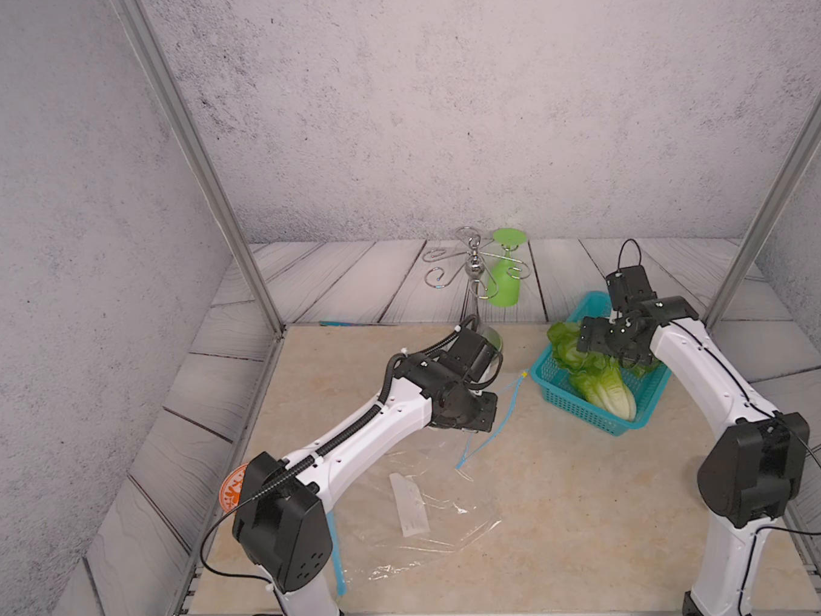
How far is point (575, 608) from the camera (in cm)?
79.3
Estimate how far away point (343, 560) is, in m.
0.84
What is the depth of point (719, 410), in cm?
54.3
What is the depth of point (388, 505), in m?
0.91
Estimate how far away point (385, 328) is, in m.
1.25
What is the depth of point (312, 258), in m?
1.12
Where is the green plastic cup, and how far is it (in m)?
(503, 281), 1.083 m
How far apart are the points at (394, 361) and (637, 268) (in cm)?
41.9
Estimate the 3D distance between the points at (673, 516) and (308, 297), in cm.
100.0
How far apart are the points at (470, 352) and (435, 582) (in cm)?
45.0
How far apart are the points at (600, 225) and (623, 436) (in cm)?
48.2
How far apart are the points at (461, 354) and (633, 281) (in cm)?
30.5
